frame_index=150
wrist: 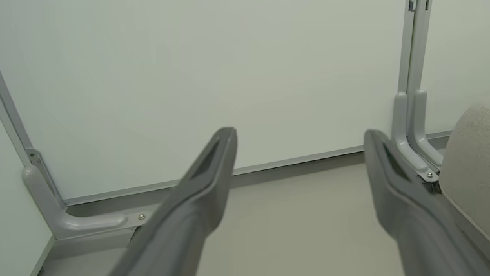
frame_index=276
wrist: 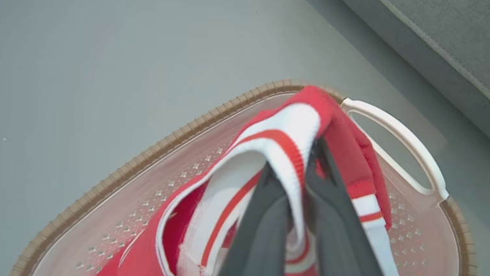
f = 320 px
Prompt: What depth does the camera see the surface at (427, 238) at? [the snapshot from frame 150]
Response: 6.5 centimetres

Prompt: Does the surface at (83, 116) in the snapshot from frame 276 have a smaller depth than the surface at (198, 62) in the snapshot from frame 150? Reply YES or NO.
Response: YES

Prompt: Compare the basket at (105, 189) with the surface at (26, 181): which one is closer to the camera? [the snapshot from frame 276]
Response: The basket at (105, 189)

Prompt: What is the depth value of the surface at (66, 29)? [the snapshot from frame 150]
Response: 69.6 centimetres

